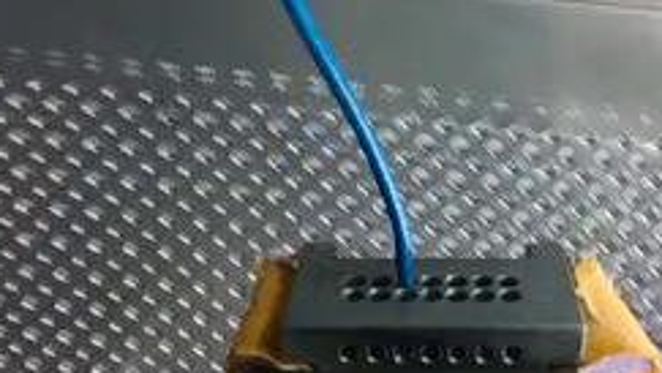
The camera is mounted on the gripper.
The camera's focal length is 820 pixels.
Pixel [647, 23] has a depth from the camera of 414 millimeters.
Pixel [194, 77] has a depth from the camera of 450 millimeters.
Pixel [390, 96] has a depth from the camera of 442 millimeters.
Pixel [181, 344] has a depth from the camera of 504 millimeters.
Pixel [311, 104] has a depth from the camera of 447 millimeters.
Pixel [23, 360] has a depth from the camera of 518 millimeters.
